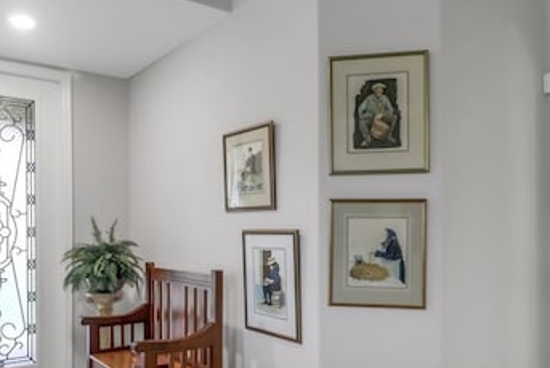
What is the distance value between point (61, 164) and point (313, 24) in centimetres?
229

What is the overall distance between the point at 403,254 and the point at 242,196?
0.94 meters

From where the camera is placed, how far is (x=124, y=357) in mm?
3023

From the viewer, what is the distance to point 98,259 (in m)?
3.32

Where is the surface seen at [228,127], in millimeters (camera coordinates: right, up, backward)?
(-275, 313, -2996)

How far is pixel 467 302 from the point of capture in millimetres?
2386

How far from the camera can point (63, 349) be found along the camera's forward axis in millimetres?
3651

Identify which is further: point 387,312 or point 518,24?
point 518,24

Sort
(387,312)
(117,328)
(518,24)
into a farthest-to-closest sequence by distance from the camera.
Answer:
1. (117,328)
2. (518,24)
3. (387,312)

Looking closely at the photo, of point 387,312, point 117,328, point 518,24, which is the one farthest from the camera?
point 117,328

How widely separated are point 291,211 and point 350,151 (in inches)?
16.1

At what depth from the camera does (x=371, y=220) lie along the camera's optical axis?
2323 millimetres

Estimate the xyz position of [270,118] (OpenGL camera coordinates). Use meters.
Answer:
(-0.03, 0.33, -2.69)

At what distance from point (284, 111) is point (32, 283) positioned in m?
2.33

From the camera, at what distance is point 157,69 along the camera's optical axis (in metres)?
3.80

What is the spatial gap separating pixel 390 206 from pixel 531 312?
3.58 feet

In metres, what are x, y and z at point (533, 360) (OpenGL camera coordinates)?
(1.35, -0.94, -2.74)

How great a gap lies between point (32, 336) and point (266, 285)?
208 cm

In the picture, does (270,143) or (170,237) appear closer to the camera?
(270,143)

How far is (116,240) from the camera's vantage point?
400cm

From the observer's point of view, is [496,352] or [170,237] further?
[170,237]

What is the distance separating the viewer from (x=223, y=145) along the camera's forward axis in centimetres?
301

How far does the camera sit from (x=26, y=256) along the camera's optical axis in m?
3.57
